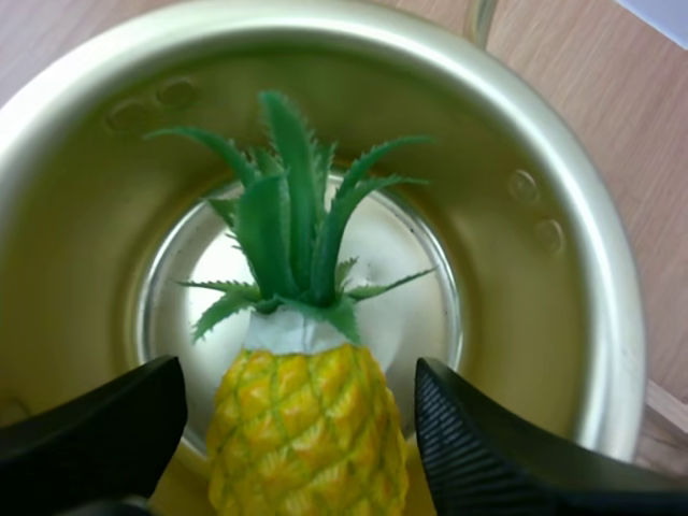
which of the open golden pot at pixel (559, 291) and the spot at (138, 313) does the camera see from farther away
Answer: the spot at (138, 313)
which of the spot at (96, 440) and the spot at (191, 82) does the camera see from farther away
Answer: the spot at (191, 82)
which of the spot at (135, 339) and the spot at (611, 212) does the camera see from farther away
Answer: the spot at (135, 339)
